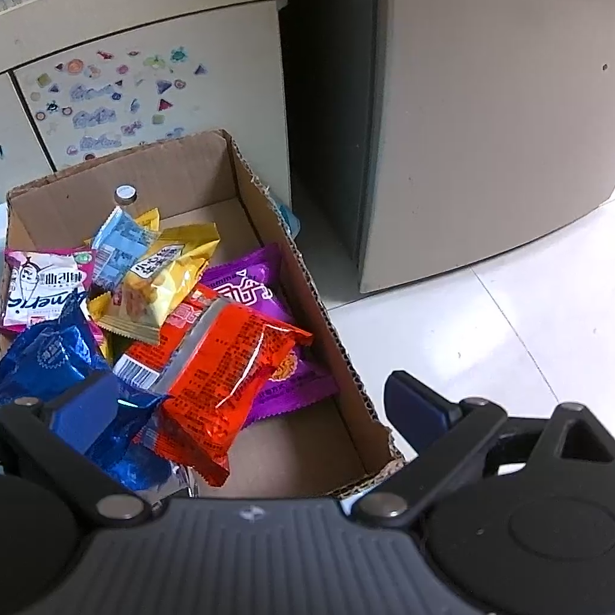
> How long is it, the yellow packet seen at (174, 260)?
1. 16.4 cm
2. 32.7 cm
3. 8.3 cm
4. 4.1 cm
3
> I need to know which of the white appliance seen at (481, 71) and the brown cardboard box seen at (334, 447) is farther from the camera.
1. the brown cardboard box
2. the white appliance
2
